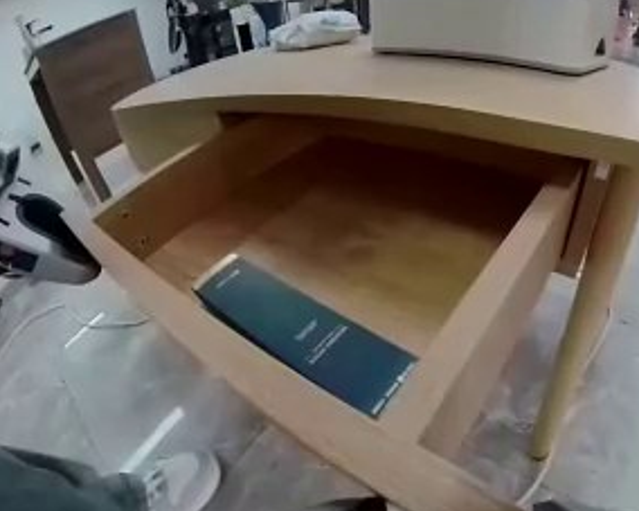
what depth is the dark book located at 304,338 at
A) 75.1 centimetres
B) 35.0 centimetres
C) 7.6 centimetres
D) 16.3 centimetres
D)
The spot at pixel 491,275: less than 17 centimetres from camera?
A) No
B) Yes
B)
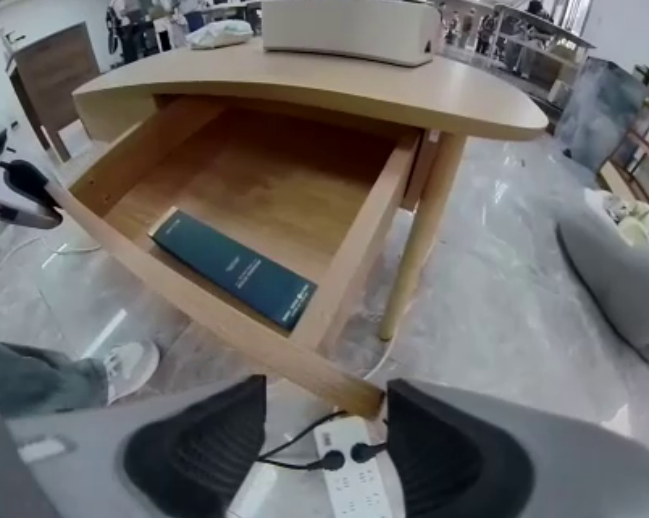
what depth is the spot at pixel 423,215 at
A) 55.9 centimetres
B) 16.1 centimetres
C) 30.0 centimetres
C)
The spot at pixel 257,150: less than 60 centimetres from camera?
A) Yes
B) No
A)
